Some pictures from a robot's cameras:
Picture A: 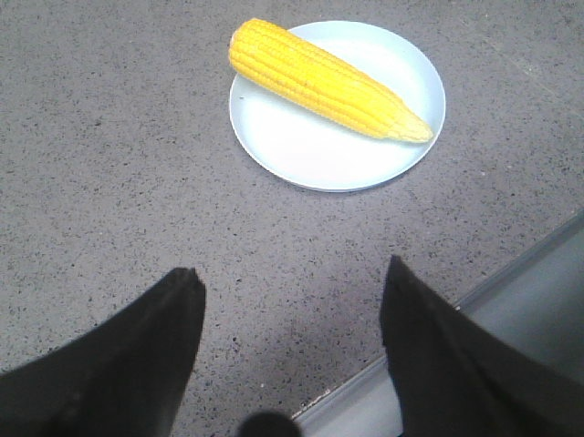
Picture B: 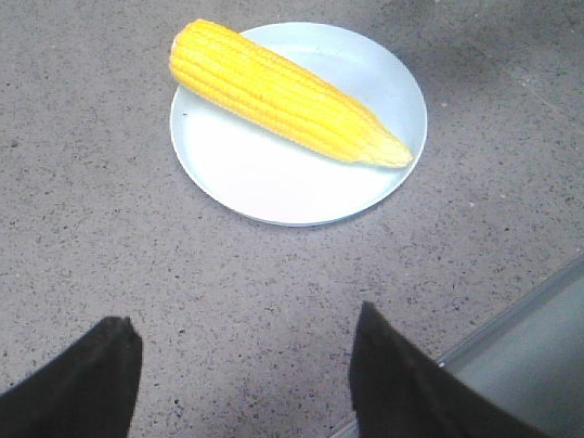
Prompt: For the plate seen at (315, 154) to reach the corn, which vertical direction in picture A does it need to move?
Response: Up

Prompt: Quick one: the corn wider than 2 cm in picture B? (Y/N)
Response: Y

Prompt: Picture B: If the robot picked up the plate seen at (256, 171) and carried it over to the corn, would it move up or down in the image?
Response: Up

